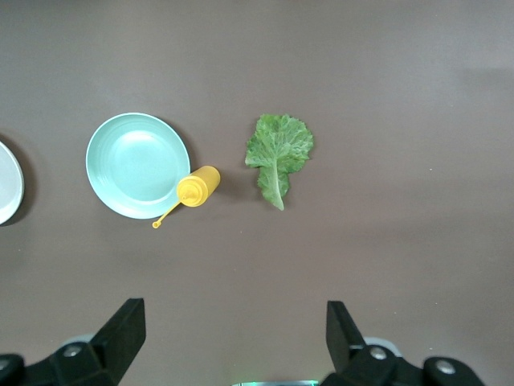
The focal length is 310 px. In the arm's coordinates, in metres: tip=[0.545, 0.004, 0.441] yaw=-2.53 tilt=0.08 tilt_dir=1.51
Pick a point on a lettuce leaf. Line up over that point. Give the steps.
Lettuce leaf: at (279, 146)
Spot straight below the gripper: (263, 184)
Offset right in the image ≈ 0.029 m
Offset up in the image ≈ 0.070 m
Image right, in the arm's axes = (cos(yaw), sin(yaw)) = (cos(-2.53), sin(-2.53)) = (-0.819, -0.574)
Image up, in the arm's axes = (-sin(yaw), cos(yaw)) = (0.574, -0.819)
Move = offset right · image right + offset up · image up = 0.029 · (-0.819, -0.574) + 0.070 · (0.574, -0.819) = (0.016, -0.074) m
New position = tip + move = (0.545, 0.004) + (0.016, -0.074) = (0.561, -0.070) m
Length of the move = √(0.016² + (-0.074)²) = 0.076 m
Lined up before the move (within 0.02 m)? 0.076 ≥ 0.02, so no
